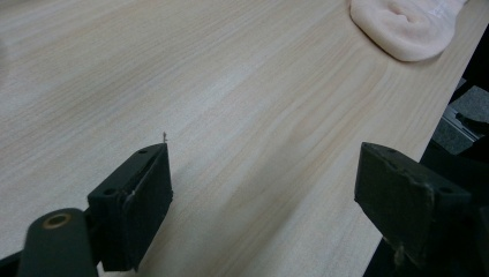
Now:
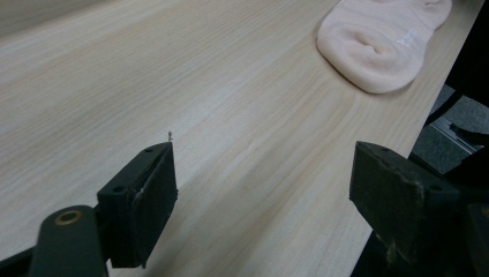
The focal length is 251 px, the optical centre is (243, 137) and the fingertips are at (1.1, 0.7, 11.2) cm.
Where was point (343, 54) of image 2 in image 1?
[377, 22]
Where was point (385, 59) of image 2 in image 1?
[418, 28]
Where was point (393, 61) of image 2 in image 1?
[426, 30]
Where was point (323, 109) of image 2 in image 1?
[358, 74]
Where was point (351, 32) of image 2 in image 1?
[384, 2]
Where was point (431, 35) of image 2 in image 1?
[461, 8]
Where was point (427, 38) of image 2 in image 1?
[457, 11]
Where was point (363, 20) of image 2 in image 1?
out of view
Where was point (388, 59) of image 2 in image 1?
[421, 28]
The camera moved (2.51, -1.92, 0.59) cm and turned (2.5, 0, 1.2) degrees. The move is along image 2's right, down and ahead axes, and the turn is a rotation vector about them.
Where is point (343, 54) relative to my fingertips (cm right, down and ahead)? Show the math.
In image 1: (377, 22)
Lens distortion: small
Without the rotation = (377, 22) rotated by (-2.5, 0, -1.2) degrees = (372, 32)
Parallax in x = 372 - 343 = 29 px
Pixels from centre = 372 - 243 = 129 px
Depth = (focal length · move right - pixels from centre · move ahead) / parallax = (251 · 2.51 - 129 · 0.59) / 29 = (630.01 - 76.11) / 29 = 553.9 / 29 = 19.1 cm
Right of the camera = (x - centre x) · depth / focal length = (343 - 243) · 19.1 / 251 = 7.6 cm
Down from the camera = (y - centre y) · depth / focal length = (54 - 137) · 19.1 / 251 = -6.3 cm
From the fingertips = (right, down, depth) - fingertips = (7.6, -6.3, 19.1) - (1.1, 0.7, 11.2) = (6.5, -7.0, 7.9) cm
Between the fingers? no
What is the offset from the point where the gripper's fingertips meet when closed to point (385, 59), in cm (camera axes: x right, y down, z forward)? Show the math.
In image 1: (418, 28)
Lens distortion: small
Without the rotation = (418, 28) rotated by (-2.5, 0, -1.2) degrees = (413, 37)
Parallax in x = 413 - 385 = 28 px
Pixels from centre = 413 - 243 = 170 px
Depth = (focal length · move right - pixels from centre · move ahead) / parallax = (251 · 2.51 - 170 · 0.59) / 28 = (630.01 - 100.3) / 28 = 529.71 / 28 = 18.9 cm
Right of the camera ≈ 10.9 cm
Down from the camera ≈ -6.0 cm
From the fingertips = (right, down, depth) - fingertips = (10.9, -6.0, 18.9) - (1.1, 0.7, 11.2) = (9.8, -6.7, 7.7) cm
Between the fingers? no
